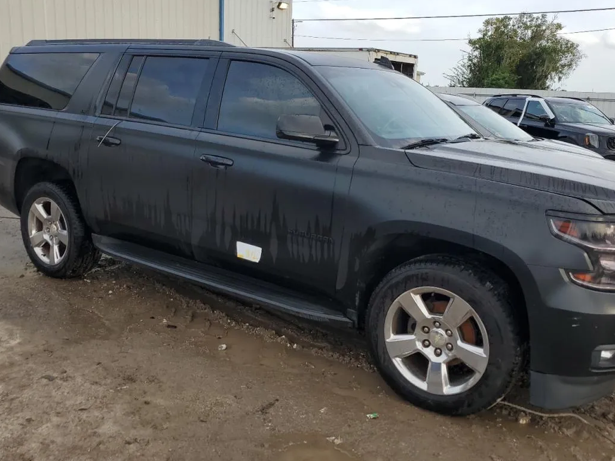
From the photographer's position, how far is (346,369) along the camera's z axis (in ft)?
12.1

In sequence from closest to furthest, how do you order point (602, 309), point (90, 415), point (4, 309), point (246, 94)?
point (602, 309) → point (90, 415) → point (246, 94) → point (4, 309)

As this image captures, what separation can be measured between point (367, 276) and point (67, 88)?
3.08 meters

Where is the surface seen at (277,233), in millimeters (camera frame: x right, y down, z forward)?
(-182, 19, 3569)

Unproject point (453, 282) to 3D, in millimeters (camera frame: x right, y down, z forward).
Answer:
(726, 259, 2909)

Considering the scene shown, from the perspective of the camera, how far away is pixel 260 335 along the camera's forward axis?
4.17m

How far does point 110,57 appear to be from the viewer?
4610mm

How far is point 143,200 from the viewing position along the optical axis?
4.24 m

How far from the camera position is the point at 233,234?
3773 millimetres

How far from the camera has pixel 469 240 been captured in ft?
9.47

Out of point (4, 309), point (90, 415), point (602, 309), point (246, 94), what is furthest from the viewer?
point (4, 309)

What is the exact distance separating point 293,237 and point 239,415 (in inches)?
40.7

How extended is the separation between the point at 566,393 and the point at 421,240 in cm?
101

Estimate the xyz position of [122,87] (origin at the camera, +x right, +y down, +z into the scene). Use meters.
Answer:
(-1.39, -1.08, 4.49)

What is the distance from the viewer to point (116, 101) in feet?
14.8

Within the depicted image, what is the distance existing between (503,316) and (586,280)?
41 cm

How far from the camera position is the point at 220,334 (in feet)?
13.7

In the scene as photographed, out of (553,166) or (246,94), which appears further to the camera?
(246,94)

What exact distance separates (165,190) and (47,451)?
1.84 m

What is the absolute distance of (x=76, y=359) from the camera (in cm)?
374

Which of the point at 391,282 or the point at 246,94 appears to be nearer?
the point at 391,282

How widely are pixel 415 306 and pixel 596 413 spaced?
1185mm

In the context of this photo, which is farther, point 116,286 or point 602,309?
point 116,286
